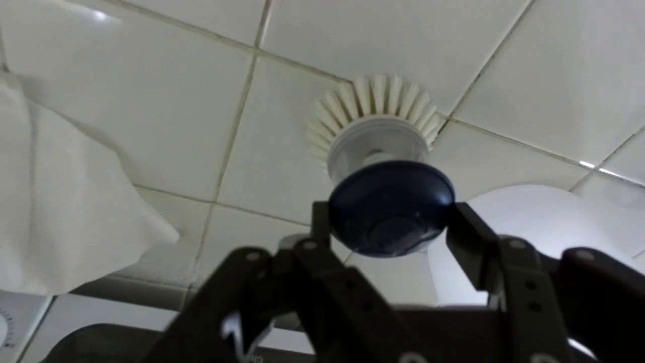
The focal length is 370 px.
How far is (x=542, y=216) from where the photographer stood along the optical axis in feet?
0.728

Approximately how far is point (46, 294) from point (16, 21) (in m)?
0.169

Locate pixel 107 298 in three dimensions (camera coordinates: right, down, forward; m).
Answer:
(-0.171, 0.092, 0.292)

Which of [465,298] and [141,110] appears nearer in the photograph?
[141,110]

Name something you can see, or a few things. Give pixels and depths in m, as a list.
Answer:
- scrub brush [381,146]: 0.177 m

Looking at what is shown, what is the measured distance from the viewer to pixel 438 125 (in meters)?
0.210

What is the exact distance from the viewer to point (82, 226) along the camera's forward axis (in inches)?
9.11

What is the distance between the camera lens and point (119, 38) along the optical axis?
0.172 metres

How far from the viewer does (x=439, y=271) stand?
26.2 centimetres

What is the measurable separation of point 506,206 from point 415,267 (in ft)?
0.327

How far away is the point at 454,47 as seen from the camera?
18.0cm

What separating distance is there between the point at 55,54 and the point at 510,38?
0.712ft

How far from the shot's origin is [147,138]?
0.210 meters

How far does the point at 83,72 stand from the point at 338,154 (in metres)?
0.132

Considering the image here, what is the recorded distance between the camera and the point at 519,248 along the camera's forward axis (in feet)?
0.399

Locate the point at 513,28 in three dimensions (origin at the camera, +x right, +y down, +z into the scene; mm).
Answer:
(89, -72, 174)

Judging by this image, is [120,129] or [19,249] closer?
[120,129]

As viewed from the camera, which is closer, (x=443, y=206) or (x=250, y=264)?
(x=250, y=264)
